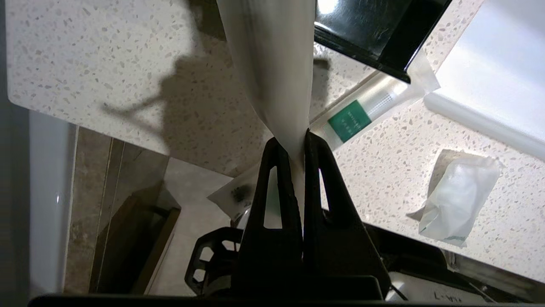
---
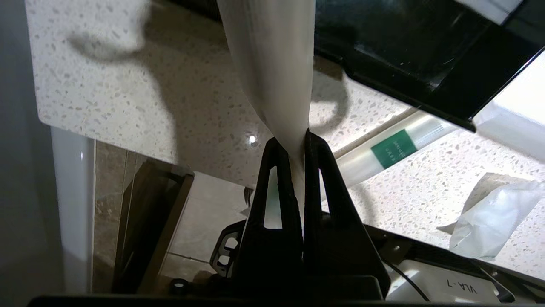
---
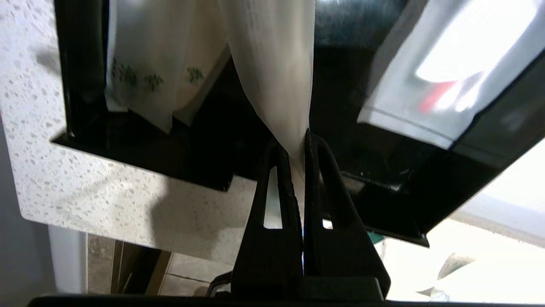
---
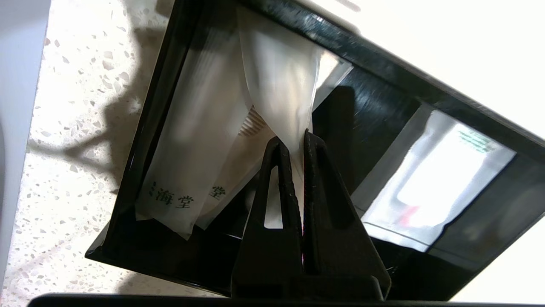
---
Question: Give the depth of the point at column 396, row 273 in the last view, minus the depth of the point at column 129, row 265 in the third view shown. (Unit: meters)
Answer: -0.710 m

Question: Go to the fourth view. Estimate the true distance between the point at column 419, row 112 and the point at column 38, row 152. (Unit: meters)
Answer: About 0.226 m

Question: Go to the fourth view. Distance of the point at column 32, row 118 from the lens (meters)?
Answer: About 0.158 m

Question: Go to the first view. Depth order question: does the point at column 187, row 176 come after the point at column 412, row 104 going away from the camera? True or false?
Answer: True

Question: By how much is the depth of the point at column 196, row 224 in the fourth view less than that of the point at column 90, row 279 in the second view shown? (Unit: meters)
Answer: 0.659 m

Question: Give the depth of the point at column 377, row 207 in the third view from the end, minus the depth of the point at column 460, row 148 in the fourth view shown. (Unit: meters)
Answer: 0.112 m

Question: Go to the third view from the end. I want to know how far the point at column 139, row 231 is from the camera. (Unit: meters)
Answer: About 1.032 m

